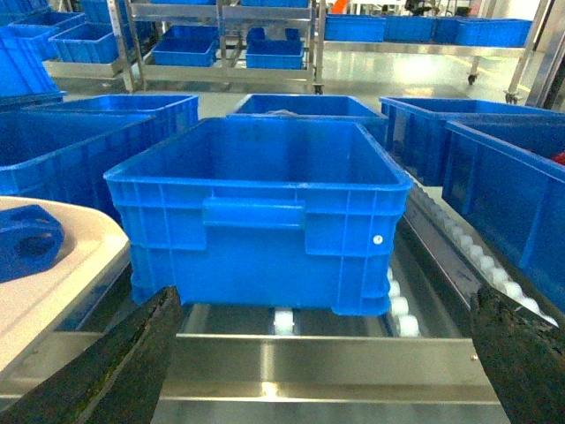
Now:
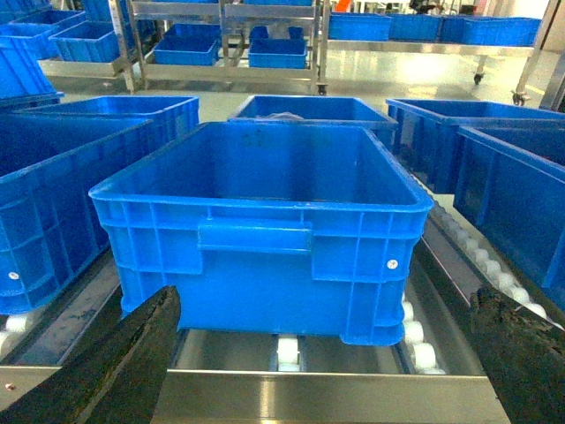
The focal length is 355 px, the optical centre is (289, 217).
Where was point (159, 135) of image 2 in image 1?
[161, 131]
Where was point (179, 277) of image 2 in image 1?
[185, 253]
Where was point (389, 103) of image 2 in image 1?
[382, 101]
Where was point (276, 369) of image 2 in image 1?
[274, 334]
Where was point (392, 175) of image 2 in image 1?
[379, 162]
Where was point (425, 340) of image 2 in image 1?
[409, 312]
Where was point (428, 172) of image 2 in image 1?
[418, 166]
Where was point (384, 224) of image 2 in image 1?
[369, 202]
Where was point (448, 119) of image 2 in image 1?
[436, 115]
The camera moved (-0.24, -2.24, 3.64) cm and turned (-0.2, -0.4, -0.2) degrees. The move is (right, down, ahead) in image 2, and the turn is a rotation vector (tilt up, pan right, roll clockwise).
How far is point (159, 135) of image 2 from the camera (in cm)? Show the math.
In image 1: (161, 131)
Lens distortion: small
Without the rotation = (161, 131) rotated by (0.2, 0.4, 0.2) degrees = (164, 129)
Parallax in y = 129 - 135 = -6 px, too small to triangulate
Depth ≈ 77.6 cm
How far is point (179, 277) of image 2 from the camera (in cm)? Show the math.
In image 1: (185, 253)
Lens distortion: small
Without the rotation = (185, 253) rotated by (0.2, 0.4, 0.2) degrees = (188, 251)
Parallax in y = 251 - 277 = -26 px
Pixels from centre = 251 - 217 = 34 px
Depth = (focal length · move down - pixels from centre · move ahead) / parallax = (355 · (-2.24) - 34 · 3.64) / (-26) = (-795.2 - 123.76) / (-26) = -918.96 / (-26) = 35.3 cm
